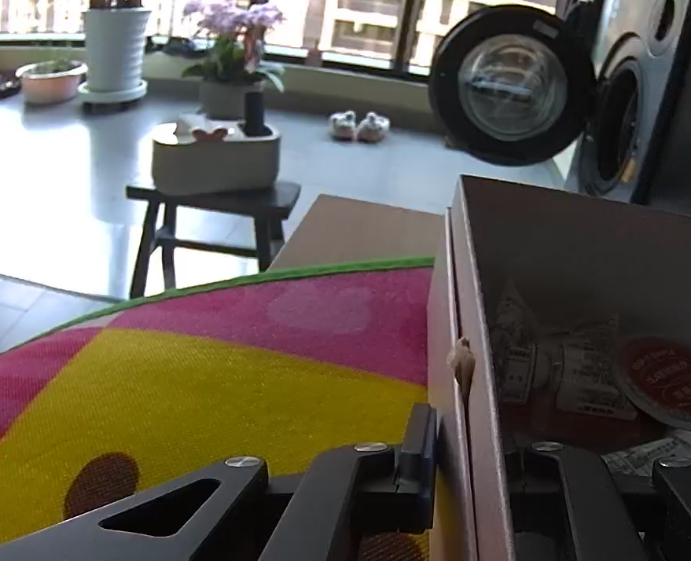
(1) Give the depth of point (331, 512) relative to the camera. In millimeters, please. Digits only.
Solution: 77
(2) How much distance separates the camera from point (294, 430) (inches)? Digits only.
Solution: 7.3
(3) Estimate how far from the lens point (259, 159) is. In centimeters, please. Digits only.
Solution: 103.7
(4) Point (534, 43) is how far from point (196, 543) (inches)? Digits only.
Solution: 68.1
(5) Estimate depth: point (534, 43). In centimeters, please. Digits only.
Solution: 154.1
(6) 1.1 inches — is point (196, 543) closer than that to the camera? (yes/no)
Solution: no
